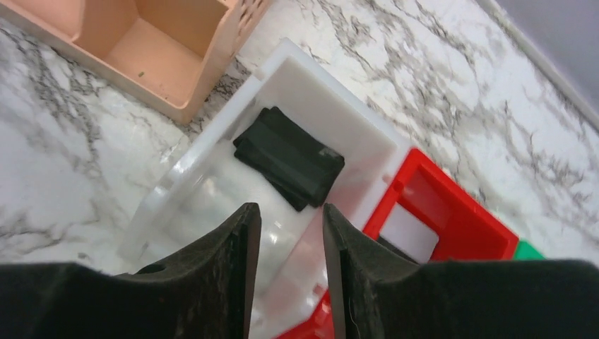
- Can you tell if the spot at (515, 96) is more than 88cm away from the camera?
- no
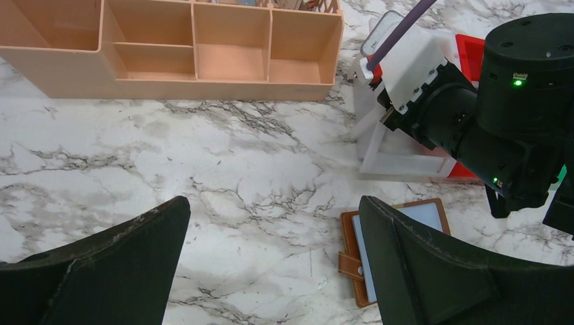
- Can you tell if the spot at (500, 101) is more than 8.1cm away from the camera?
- yes
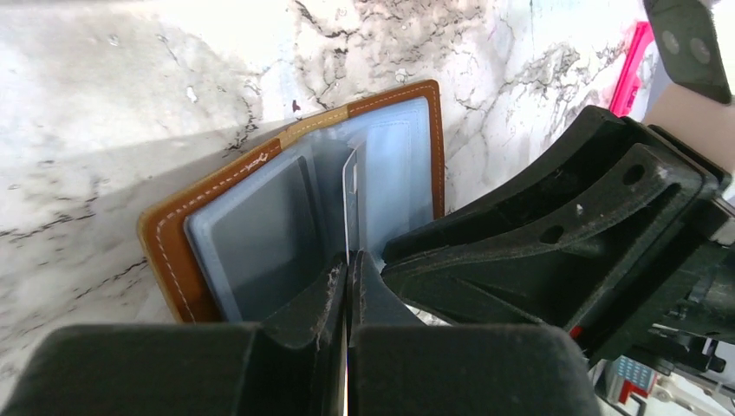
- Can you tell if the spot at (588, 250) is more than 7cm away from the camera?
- yes
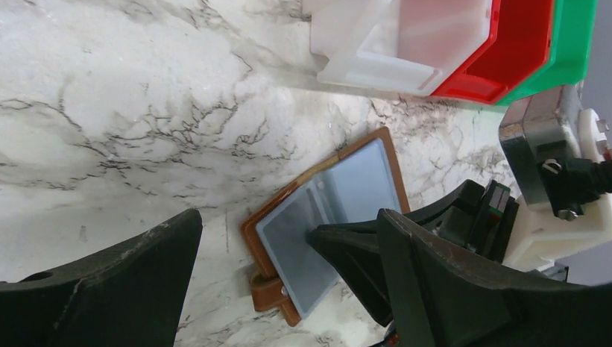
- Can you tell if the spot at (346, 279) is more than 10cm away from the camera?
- yes
